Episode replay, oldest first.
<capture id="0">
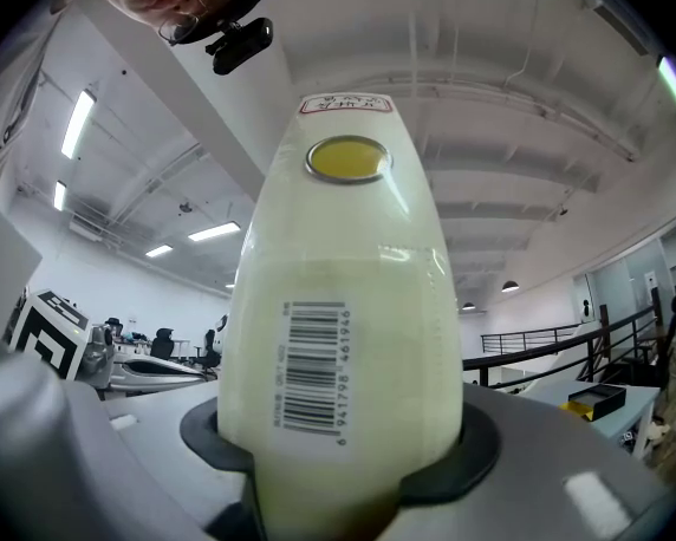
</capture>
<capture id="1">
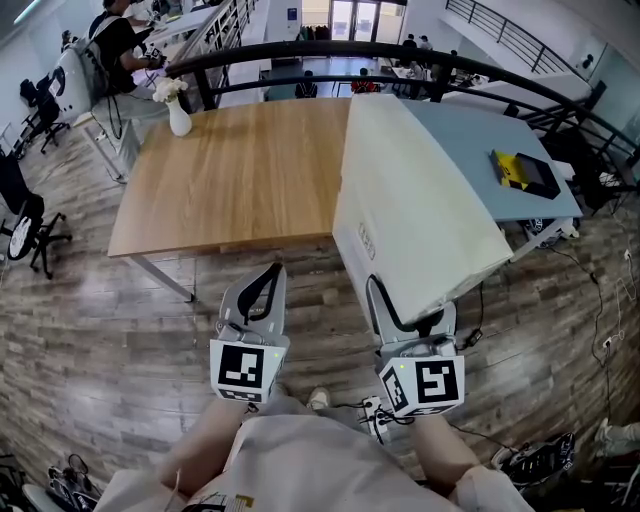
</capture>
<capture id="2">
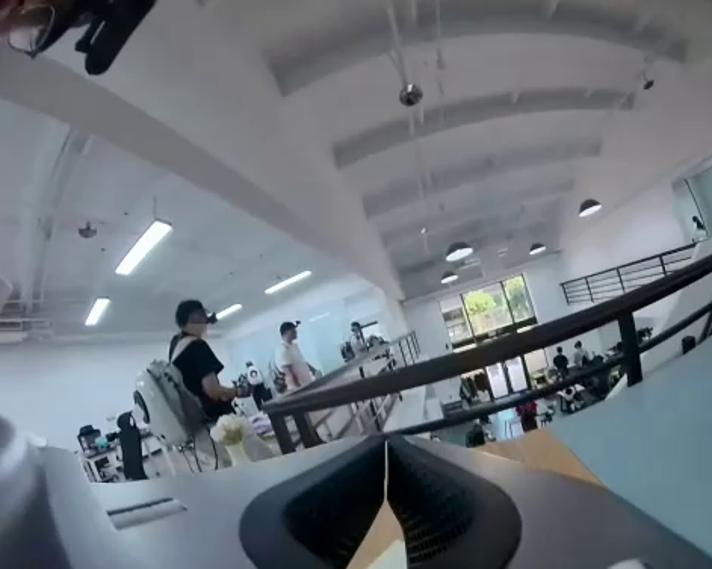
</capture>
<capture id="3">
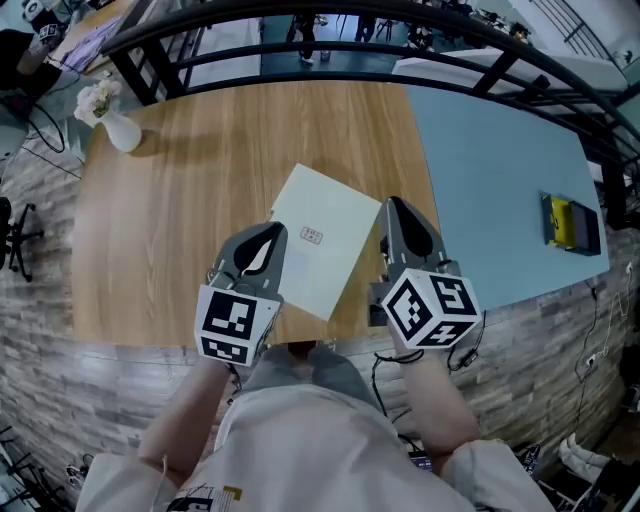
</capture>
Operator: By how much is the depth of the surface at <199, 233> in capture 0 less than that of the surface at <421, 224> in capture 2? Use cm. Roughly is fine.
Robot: 275 cm
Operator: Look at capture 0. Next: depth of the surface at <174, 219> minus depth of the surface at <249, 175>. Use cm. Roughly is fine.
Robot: 238 cm
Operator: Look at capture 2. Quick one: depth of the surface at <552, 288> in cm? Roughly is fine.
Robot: 553 cm
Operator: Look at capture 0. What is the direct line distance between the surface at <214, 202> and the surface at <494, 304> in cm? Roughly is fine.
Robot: 942 cm
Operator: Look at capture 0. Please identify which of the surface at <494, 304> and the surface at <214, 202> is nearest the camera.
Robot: the surface at <214, 202>
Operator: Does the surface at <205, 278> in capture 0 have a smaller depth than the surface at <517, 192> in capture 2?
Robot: no
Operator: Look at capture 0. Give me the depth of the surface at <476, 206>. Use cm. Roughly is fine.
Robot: 348 cm
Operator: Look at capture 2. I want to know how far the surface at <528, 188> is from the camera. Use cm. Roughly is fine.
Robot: 469 cm
